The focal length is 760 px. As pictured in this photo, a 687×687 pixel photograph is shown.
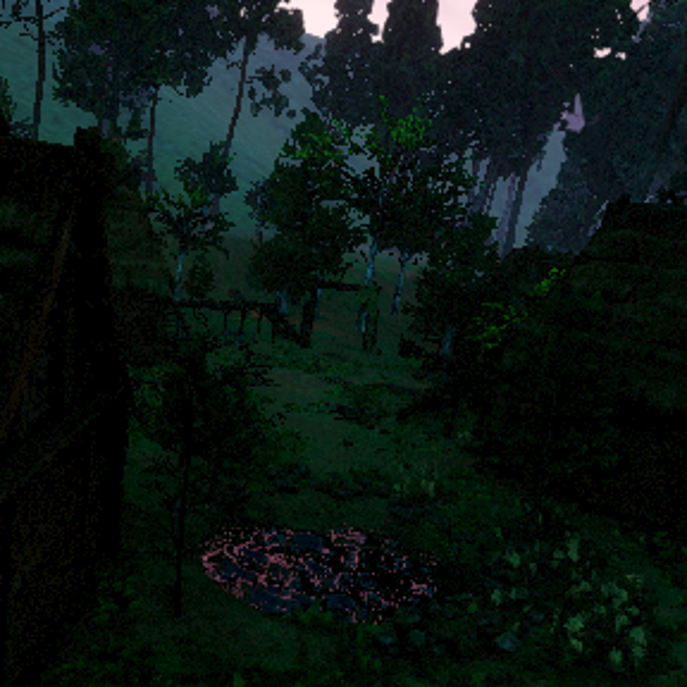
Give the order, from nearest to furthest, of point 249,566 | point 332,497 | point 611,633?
point 611,633 → point 249,566 → point 332,497

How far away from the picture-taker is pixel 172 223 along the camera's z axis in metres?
49.5

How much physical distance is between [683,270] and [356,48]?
63466 millimetres

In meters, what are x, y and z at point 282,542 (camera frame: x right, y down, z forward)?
(-1.57, 4.99, 18.45)

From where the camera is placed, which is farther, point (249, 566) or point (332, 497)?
point (332, 497)

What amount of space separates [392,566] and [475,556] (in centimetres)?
215

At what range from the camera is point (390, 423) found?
26965mm

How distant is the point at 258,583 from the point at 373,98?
71.4m

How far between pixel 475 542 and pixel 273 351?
19487mm

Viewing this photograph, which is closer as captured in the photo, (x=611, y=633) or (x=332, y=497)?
(x=611, y=633)

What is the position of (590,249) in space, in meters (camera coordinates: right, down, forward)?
(6.81, -2.48, 24.22)

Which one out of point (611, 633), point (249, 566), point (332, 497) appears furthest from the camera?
point (332, 497)

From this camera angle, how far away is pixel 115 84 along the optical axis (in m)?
66.6

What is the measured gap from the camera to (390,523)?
2058 cm

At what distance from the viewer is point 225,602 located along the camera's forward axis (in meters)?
14.5

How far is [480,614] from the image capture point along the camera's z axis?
49.3 feet

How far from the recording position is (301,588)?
1674 cm

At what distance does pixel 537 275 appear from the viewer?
39.9 meters

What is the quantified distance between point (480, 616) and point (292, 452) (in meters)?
9.74

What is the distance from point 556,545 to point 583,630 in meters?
4.17

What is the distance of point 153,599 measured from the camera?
551 inches

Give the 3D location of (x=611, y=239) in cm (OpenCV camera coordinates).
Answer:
(734, -271, 2413)
